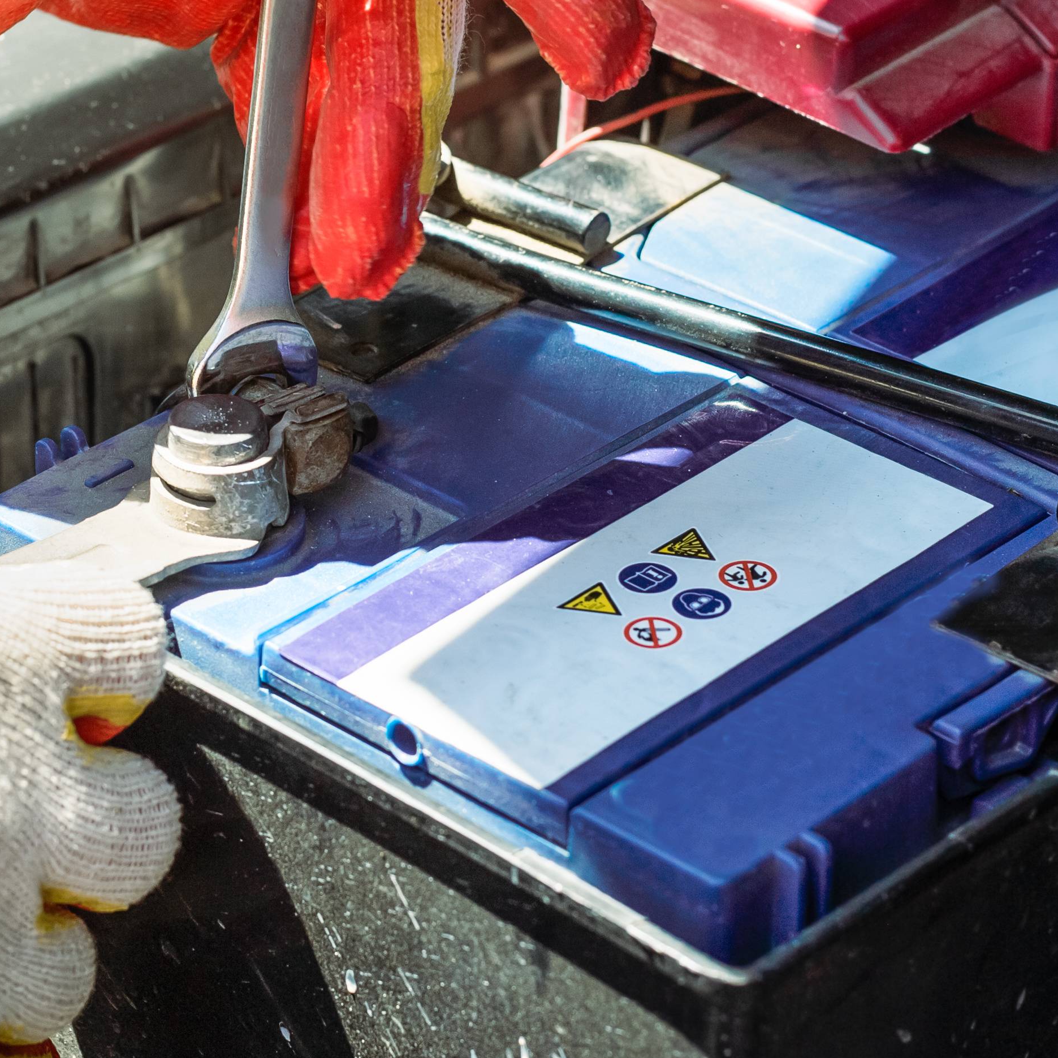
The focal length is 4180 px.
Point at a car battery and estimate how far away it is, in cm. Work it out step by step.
Pixel: (633, 623)
Opposite edges: (11, 493), (1051, 716)
Size in pixels = sqrt((1051 - 11)^2 + (716 - 493)^2) = 1064 px
Real size ≈ 16.6 cm
Distance from the camera = focal length * real size / size in pixels = 4180 * 16.6 / 1064 = 65.2 cm
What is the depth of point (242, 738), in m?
0.650
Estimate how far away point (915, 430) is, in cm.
69.6
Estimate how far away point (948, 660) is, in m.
0.643
